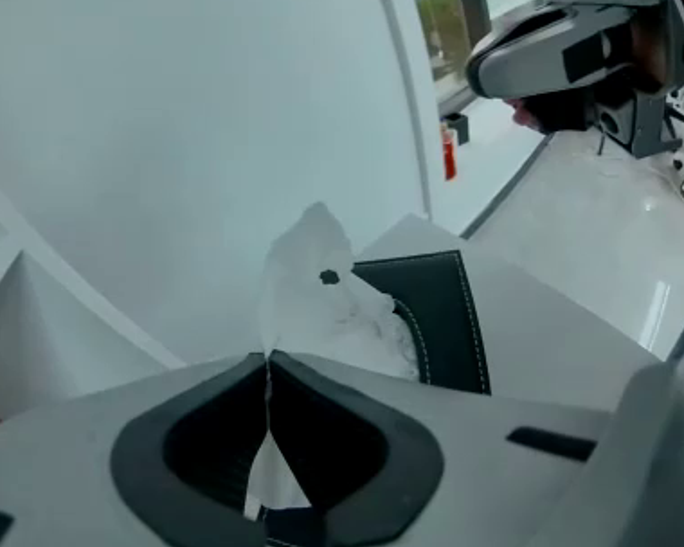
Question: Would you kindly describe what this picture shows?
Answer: A gripper with dark fingertips holds a crumpled white piece of tissue-like material above a dark stitched item, with white surfaces around it and a window and another grey device in the background.

Question: Which has the larger distance to the camera, the spot at (40, 132) or the spot at (335, 4)?
Answer: the spot at (335, 4)

Question: Say the depth of the spot at (440, 319). I need it in inches.
Answer: 7.7 inches

Question: How far is it from the spot at (249, 173) over to the spot at (227, 89) in inches?
Answer: 7.0 inches

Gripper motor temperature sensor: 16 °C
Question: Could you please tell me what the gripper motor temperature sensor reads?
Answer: The gripper motor temperature sensor reads 16 °C.

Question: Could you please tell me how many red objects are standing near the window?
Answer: There is one red object near the window.

Question: Is the spot at (249, 173) farther from the camera than the spot at (227, 89)?
Answer: yes

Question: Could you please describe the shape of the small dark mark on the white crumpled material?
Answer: Roughly round, with uneven edges.

